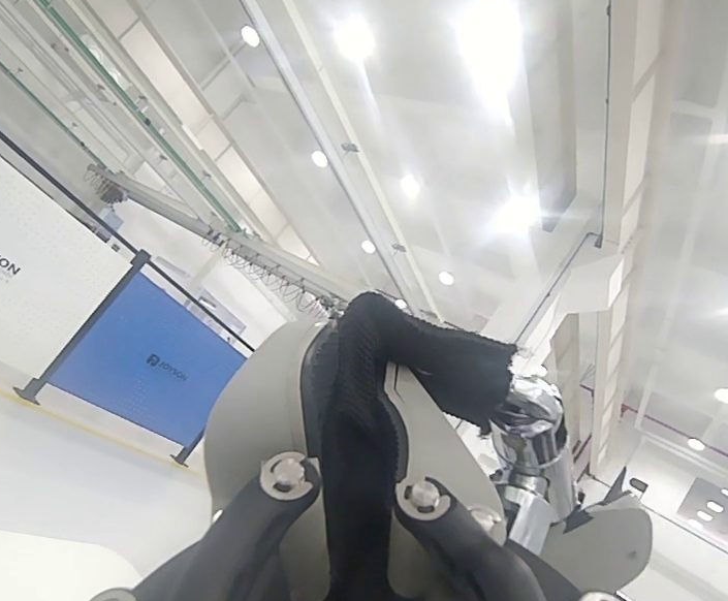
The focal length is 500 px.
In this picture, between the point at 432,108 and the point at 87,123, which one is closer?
the point at 432,108

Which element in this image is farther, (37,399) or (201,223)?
(201,223)

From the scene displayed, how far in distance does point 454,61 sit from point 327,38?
47.35 inches

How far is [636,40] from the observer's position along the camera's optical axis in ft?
9.31

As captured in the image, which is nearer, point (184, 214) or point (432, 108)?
point (432, 108)

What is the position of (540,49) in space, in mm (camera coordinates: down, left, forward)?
(-1682, -1186, 3521)

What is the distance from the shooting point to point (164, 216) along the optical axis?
6546 millimetres

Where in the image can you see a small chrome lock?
(536, 436)

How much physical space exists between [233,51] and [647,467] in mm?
6911

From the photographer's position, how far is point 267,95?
17.407 ft

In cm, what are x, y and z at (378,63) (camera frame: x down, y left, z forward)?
(-194.7, -11.8, 435.1)

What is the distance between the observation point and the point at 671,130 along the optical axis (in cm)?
341.9

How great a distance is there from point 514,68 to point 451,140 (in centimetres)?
89.0

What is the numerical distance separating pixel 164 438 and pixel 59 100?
415.2 centimetres

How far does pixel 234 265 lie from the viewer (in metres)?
6.52

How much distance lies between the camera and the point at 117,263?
10.050 feet

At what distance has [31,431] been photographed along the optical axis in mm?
2580

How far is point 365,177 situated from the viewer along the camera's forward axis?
5093mm
